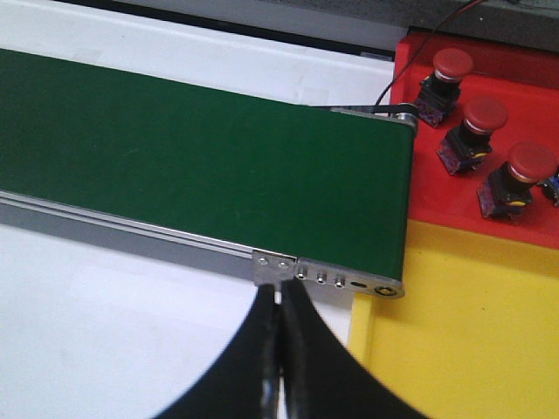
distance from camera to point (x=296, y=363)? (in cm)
7.8 centimetres.
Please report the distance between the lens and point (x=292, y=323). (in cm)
9.0 centimetres.
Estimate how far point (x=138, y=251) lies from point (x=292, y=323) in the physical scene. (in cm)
32.8 centimetres.
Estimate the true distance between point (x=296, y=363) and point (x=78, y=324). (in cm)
33.2 centimetres.
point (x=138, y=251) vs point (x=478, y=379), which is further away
Point (x=138, y=251).
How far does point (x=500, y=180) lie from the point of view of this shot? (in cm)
38.6 centimetres.
